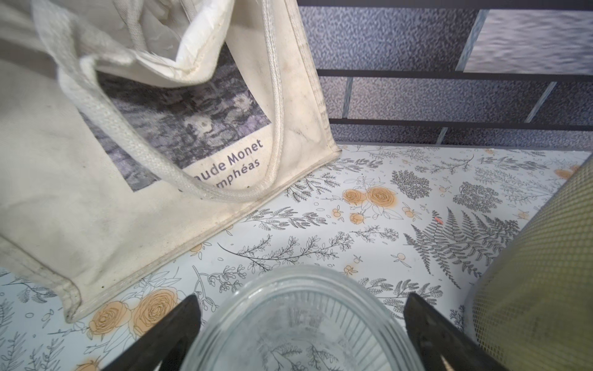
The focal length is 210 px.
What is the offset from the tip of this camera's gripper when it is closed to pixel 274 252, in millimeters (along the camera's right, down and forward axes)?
(-29, 23, 145)

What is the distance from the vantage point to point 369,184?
1.059ft

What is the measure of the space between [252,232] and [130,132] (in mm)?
167

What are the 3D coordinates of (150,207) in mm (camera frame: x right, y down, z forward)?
(-142, 21, 199)

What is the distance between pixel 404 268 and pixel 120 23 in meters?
0.369

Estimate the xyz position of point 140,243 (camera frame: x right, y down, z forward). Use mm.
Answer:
(-160, 56, 210)

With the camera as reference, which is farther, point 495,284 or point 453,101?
point 453,101

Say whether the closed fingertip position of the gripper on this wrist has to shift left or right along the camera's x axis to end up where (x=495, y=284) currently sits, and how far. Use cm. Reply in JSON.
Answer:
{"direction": "right", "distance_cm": 15.0}

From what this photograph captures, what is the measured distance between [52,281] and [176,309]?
19.4 cm

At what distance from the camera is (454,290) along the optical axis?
21.1cm

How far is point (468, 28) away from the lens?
320 mm

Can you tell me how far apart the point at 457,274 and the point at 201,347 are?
0.841 feet

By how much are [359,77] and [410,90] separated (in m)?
0.098

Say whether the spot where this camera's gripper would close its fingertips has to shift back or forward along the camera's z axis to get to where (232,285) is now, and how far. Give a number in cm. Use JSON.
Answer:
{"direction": "forward", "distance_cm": 11.8}

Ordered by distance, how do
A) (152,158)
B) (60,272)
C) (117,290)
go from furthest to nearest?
1. (117,290)
2. (60,272)
3. (152,158)

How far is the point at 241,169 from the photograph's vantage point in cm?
24.7

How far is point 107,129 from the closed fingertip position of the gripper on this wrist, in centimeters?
13.2

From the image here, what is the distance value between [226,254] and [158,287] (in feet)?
0.228

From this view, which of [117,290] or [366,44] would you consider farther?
[366,44]

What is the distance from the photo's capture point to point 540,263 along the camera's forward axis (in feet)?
0.405

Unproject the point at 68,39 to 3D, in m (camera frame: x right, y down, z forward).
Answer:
(-0.105, -0.061, 0.094)

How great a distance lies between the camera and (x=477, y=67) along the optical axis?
353mm

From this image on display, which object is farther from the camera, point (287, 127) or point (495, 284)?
point (287, 127)

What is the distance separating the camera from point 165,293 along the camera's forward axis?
0.207m

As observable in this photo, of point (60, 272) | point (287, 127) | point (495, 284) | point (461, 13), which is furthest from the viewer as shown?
point (461, 13)

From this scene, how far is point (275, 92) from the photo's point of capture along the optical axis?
0.772 ft

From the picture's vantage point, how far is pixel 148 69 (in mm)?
131
